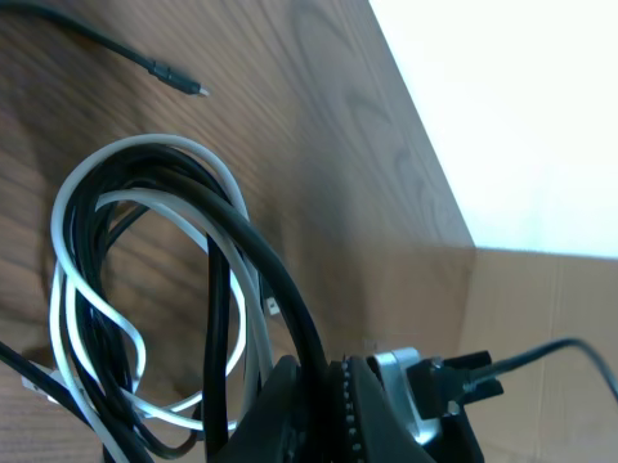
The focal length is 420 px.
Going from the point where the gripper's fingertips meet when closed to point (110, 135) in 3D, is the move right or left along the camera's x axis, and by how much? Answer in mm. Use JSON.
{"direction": "left", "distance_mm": 94}

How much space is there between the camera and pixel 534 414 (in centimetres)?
80.1

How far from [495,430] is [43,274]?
0.897 meters

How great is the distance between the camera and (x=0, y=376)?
0.165 metres

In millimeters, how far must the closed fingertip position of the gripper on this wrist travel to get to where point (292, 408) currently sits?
22

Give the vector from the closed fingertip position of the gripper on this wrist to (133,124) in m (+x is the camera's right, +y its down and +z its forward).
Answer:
(-0.087, -0.086, 0.109)

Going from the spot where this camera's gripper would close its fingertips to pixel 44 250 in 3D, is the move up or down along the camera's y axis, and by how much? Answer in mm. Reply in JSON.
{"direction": "up", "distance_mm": 26}

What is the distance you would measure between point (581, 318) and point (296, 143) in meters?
0.785

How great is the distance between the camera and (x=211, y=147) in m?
0.250

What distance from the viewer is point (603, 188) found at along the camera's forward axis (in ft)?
2.033

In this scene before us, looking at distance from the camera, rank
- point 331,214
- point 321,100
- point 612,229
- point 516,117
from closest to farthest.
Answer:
point 321,100
point 331,214
point 516,117
point 612,229

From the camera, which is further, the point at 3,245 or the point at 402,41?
the point at 402,41

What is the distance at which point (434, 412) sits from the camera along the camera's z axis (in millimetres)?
171

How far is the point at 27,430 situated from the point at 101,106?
14.1cm

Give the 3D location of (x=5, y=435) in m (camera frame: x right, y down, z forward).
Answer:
(-0.120, 0.081, 0.168)

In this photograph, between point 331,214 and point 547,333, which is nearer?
point 331,214

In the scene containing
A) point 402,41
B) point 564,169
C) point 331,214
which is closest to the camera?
point 331,214

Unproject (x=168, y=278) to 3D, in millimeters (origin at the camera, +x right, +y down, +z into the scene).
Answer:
(-76, 25, 229)

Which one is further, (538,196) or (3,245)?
(538,196)

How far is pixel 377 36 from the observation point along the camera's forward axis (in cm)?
43.7

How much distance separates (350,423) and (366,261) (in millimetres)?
391

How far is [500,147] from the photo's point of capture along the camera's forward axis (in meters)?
0.586

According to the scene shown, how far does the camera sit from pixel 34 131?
0.551ft

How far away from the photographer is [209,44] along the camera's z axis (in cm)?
24.0

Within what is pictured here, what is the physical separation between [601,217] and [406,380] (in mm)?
706

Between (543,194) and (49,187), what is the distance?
705mm

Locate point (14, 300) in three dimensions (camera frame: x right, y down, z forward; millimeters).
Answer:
(-115, 27, 167)
